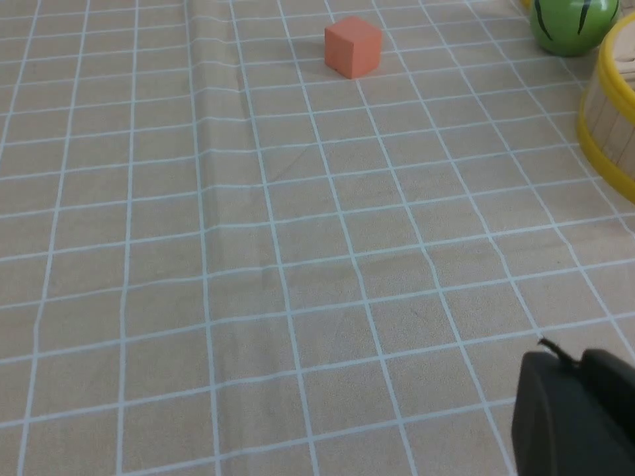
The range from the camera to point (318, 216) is 41.7 centimetres.
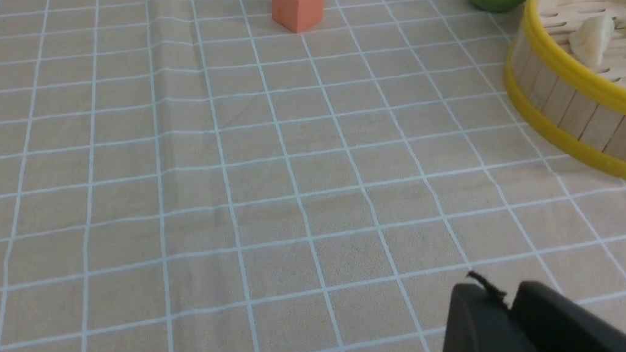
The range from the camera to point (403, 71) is 49.8 centimetres.
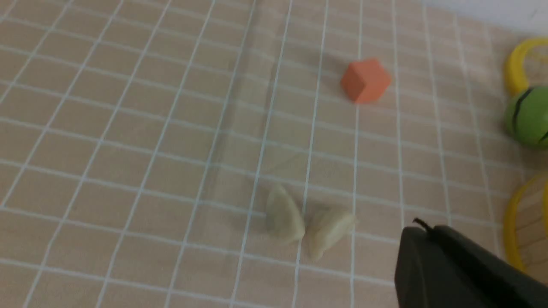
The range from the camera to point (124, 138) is 35.8 centimetres.
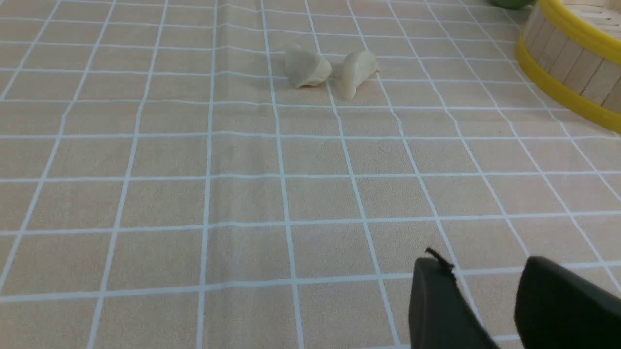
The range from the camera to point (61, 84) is 33.0 centimetres.
